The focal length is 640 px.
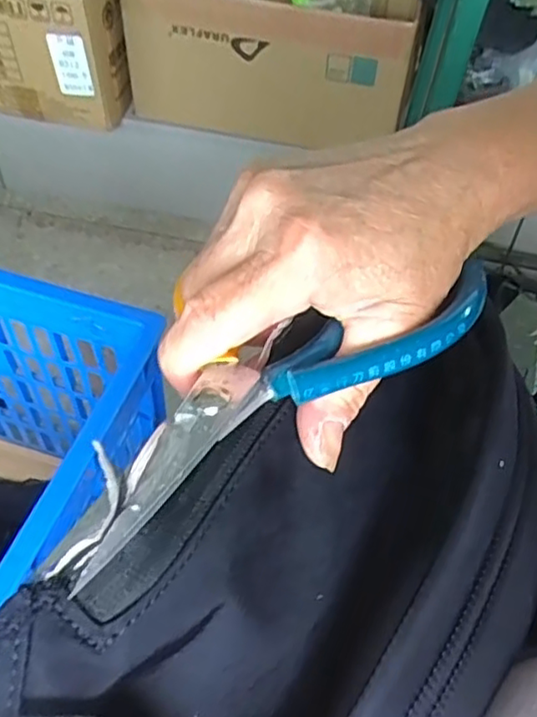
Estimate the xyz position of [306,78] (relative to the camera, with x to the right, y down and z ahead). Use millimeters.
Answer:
(70, -487, 1190)

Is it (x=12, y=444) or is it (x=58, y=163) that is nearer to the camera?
(x=12, y=444)

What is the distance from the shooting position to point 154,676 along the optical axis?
17.3 cm

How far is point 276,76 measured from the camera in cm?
120.8

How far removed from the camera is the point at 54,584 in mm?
151

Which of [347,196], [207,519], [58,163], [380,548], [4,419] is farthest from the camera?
[58,163]

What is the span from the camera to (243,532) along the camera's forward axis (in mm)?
191

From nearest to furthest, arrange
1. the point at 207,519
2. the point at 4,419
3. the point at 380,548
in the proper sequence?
1. the point at 207,519
2. the point at 380,548
3. the point at 4,419

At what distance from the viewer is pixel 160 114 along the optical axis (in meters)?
1.379

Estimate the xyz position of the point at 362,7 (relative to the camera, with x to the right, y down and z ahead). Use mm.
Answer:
(173, -626, 1225)

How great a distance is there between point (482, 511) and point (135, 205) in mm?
1442

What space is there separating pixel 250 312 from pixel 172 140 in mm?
1264

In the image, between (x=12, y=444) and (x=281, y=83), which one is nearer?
(x=12, y=444)

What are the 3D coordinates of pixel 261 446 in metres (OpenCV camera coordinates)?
(-0.002, 0.028, 0.201)

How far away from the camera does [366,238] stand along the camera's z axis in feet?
0.643

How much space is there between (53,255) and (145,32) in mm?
481

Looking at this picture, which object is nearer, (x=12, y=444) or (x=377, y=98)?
(x=12, y=444)

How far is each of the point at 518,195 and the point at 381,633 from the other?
185 millimetres

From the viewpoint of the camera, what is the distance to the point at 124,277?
1391mm

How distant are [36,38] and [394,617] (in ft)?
4.001

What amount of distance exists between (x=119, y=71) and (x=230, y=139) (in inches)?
9.11

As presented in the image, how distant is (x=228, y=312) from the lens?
0.641ft

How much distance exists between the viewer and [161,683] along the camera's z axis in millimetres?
176
